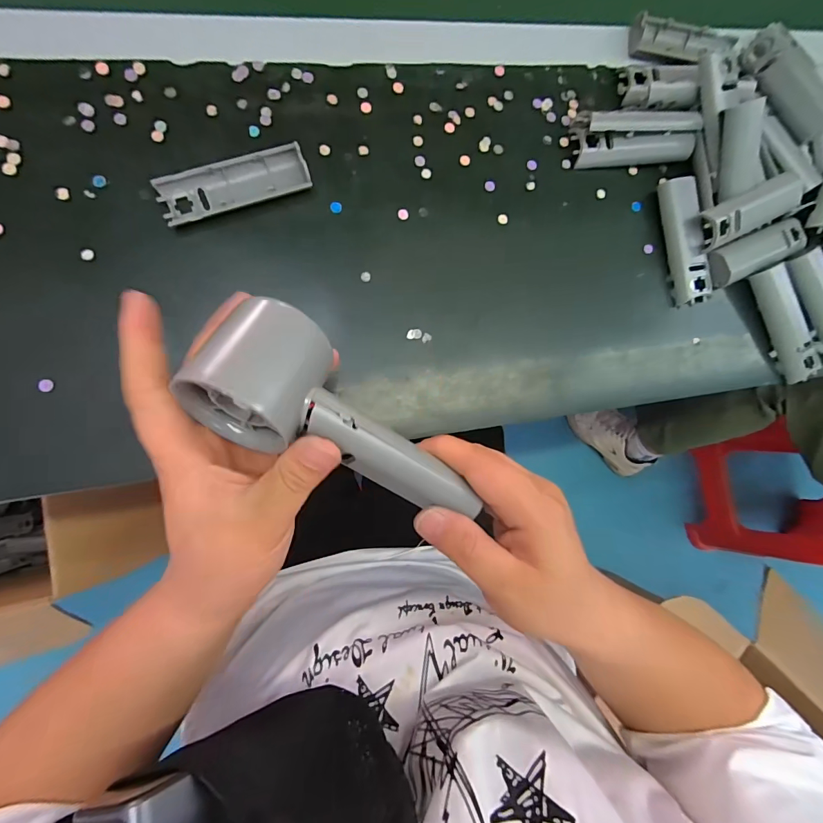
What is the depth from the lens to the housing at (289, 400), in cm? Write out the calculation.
Edge pixels: (252, 296), (476, 518)
True span parallel to the image plane ≈ 15.6 cm
Span in pixels = sqrt((476 - 252)^2 + (518 - 296)^2) = 315 px
Focal length ≈ 410 px
Depth = focal length * true span / span in pixels = 410 * 15.6 / 315 = 20.3 cm
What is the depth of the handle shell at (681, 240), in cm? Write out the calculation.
Edge pixels: (674, 178), (694, 304)
True span parallel to the image plane ≈ 10.9 cm
Span in pixels = sqrt((694 - 674)^2 + (304 - 178)^2) = 128 px
Depth = focal length * true span / span in pixels = 410 * 10.9 / 128 = 34.9 cm
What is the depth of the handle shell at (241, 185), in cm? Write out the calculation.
Edge pixels: (160, 203), (306, 163)
True span parallel to the image plane ≈ 10.9 cm
Span in pixels = sqrt((306 - 160)^2 + (203 - 163)^2) = 151 px
Depth = focal length * true span / span in pixels = 410 * 10.9 / 151 = 29.6 cm
